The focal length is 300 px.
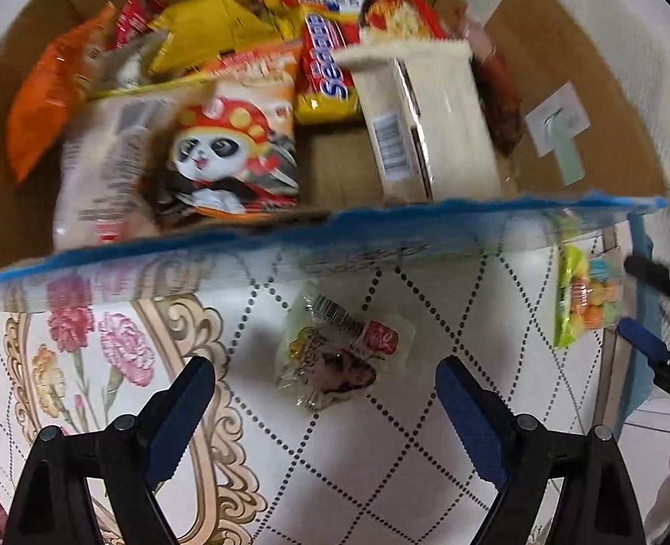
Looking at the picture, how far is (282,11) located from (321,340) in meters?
0.220

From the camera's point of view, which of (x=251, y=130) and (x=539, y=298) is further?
(x=539, y=298)

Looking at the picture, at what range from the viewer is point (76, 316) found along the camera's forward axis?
0.474 ft

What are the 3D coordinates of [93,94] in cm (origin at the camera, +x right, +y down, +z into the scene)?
(-13.4, -10.0, 10.7)

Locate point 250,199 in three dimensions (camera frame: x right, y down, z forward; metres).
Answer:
(-0.039, -0.034, 0.137)

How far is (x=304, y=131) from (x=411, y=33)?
98mm

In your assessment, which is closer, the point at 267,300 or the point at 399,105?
the point at 399,105

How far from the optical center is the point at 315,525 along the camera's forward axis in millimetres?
147

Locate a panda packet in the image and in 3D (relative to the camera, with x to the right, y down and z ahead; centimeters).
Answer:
[233, 161], at (-4.9, -5.4, 13.4)

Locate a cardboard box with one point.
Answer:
[569, 37]

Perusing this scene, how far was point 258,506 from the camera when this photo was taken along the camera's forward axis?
0.147m

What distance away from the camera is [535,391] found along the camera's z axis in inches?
6.22

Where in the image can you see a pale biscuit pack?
[426,121]

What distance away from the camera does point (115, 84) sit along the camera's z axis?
0.395ft

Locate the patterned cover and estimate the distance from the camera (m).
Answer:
(421, 507), 0.149 m

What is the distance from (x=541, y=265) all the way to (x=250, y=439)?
8.31 inches

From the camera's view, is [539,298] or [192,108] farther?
[539,298]

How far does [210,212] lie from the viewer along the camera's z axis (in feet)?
0.443

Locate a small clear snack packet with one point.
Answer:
(342, 359)

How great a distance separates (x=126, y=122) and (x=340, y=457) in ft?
0.691

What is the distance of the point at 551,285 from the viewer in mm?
168

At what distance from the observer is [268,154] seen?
0.135m
